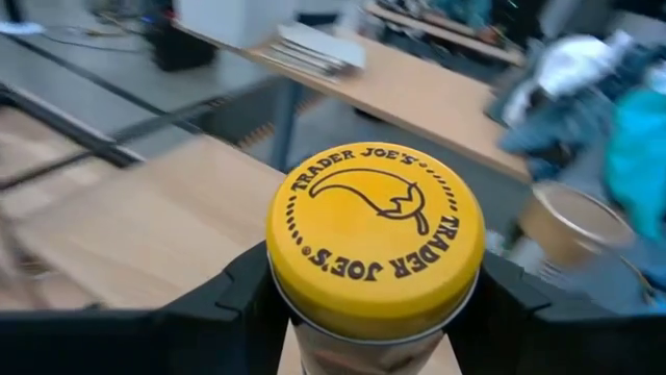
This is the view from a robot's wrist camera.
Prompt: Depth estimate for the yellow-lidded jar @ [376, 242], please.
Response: Approx. 7.1 cm.

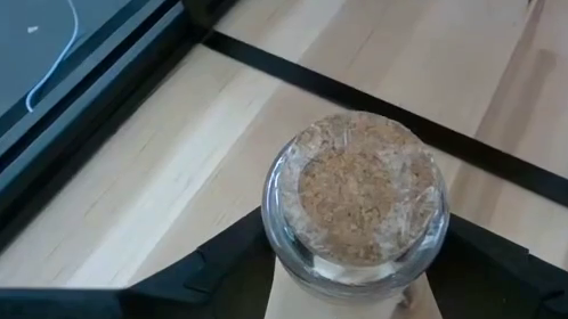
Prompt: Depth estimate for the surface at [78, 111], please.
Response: Approx. 15.7 cm.

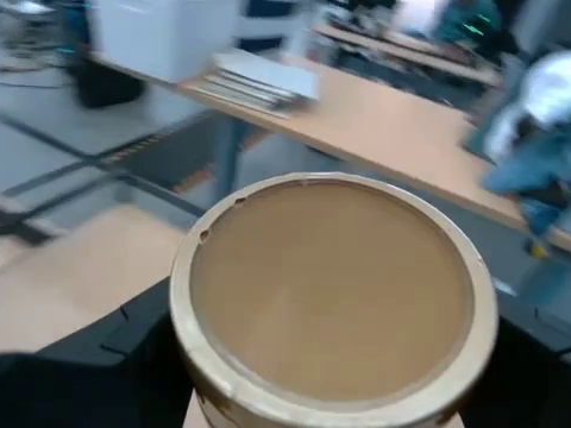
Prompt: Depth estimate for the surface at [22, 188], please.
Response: Approx. 176.6 cm.

